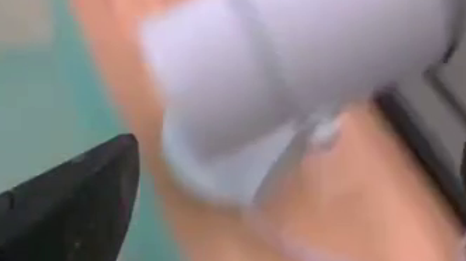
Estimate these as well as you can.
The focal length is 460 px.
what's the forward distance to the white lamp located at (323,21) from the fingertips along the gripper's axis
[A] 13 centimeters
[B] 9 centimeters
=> [A] 13 centimeters
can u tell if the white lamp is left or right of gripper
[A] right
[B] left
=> [A] right
